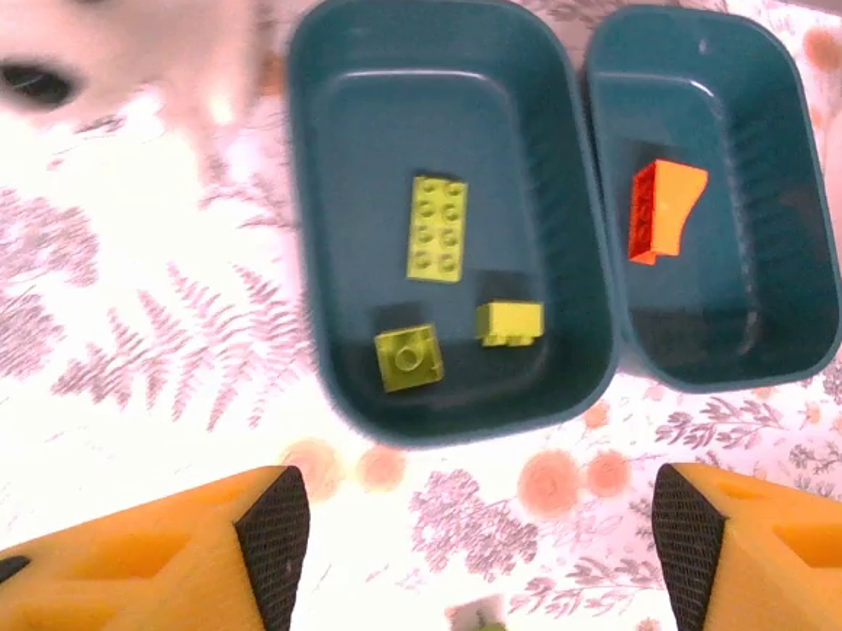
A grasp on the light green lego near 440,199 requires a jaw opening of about 1.3 inches.
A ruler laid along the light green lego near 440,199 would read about 2.5 inches.
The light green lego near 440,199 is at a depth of 13.8 inches.
